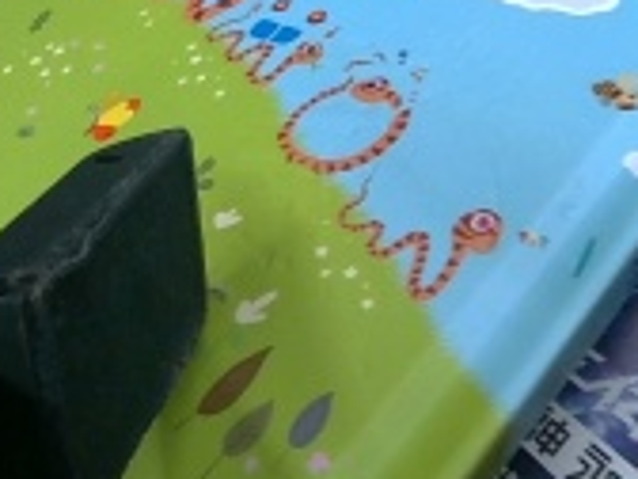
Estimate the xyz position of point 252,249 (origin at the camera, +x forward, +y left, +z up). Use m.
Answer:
(0.099, 0.007, -0.001)

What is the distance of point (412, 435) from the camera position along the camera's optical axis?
78 mm

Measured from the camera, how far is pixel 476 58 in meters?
0.104

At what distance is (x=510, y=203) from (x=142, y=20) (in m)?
0.092

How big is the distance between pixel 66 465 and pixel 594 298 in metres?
0.050

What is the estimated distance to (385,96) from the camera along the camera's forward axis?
105 mm

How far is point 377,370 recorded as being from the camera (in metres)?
0.083

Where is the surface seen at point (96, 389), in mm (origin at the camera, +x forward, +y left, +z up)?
(74, 18, -12)

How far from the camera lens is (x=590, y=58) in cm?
9.5

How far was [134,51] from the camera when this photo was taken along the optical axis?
0.149 metres

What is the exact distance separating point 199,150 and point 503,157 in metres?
0.051

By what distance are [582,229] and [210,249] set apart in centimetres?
4.4

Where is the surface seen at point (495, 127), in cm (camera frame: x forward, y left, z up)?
(9.5, -2.1, 1.3)

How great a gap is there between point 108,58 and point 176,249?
0.074m

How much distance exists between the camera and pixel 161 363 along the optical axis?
0.281 ft

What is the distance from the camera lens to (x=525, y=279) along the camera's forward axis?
83 mm

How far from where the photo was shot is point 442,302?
0.085 m

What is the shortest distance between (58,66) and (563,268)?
0.352ft
